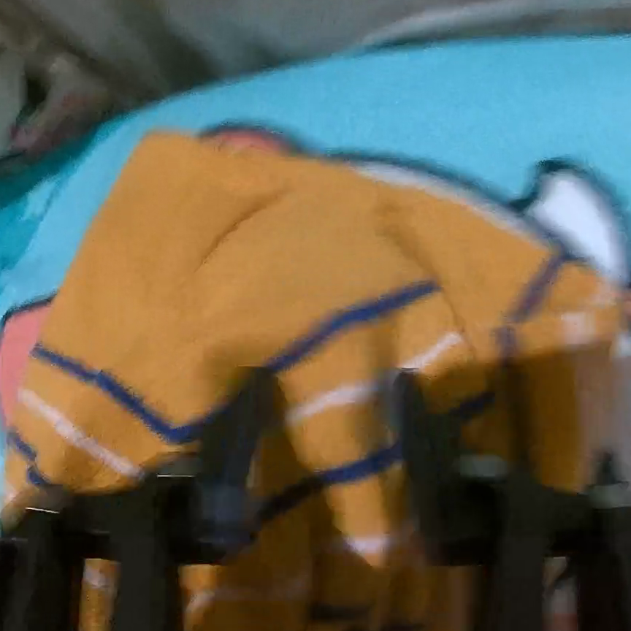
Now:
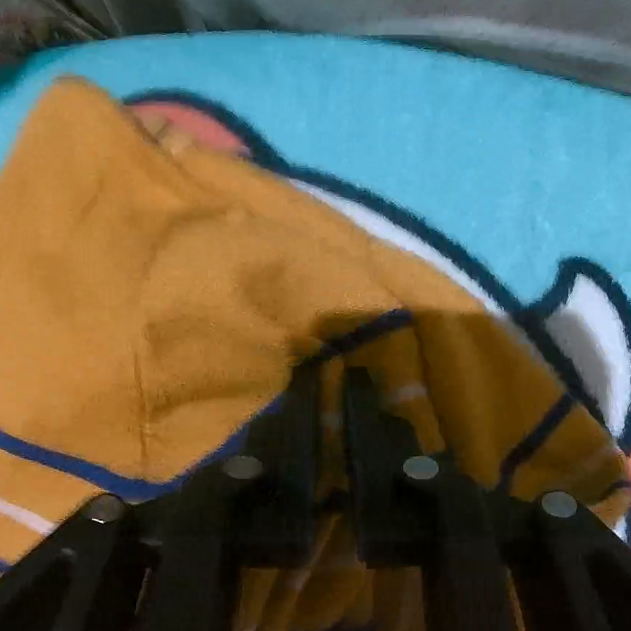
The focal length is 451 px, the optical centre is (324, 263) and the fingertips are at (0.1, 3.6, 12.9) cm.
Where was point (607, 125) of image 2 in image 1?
[554, 60]
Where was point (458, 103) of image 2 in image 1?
[435, 77]
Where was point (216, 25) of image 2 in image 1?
[244, 69]
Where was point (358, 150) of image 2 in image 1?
[369, 128]
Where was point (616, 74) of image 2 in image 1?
[549, 20]
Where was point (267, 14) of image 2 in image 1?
[282, 49]
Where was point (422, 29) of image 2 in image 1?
[395, 32]
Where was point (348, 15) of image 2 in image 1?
[341, 36]
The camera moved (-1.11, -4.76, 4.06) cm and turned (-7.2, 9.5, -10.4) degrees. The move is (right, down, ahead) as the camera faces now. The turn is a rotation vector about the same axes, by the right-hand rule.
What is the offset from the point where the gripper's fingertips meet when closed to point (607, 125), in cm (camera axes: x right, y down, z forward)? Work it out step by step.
Same point in image 1: (554, 60)
Lens distortion: noticeable, but triangulation still works here
With the camera's turn undone = (554, 60) rotated by (7.2, -9.5, 10.4) degrees = (513, 45)
Parallax in x = 513 - 607 = -94 px
Pixels from centre = 513 - 324 = 189 px
Depth = (focal length * move right - pixels from centre * move ahead) / parallax = (451 * (-1.11) - 189 * 4.06) / (-94) = (-500.61 - 767.34) / (-94) = -1267.95 / (-94) = 13.5 cm
Right of the camera: about 10.3 cm
Down from the camera: about -5.0 cm
From the fingertips = (right, down, depth) - fingertips = (10.3, -5.0, 13.5) - (0.1, 3.6, 12.9) = (10.2, -8.6, 0.6) cm
Is that point where the fingertips would close? no
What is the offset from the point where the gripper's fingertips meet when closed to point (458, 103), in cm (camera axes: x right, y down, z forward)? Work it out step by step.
Same point in image 1: (435, 77)
Lens distortion: noticeable, but triangulation still works here
With the camera's turn undone = (435, 77) rotated by (7.2, -9.5, 10.4) degrees = (400, 32)
Parallax in y = 32 - 103 = -71 px
Pixels from centre = 32 - 263 = -231 px
Depth = (focal length * move down - pixels from centre * move ahead) / parallax = (451 * (-4.76) - (-231) * 4.06) / (-71) = (-2146.76 - (-937.86)) / (-71) = -1208.9 / (-71) = 17.0 cm
Right of the camera: about 5.5 cm
Down from the camera: about -6.5 cm
From the fingertips = (right, down, depth) - fingertips = (5.5, -6.5, 17.0) - (0.1, 3.6, 12.9) = (5.4, -10.1, 4.1) cm
Is that point where the fingertips would close? no
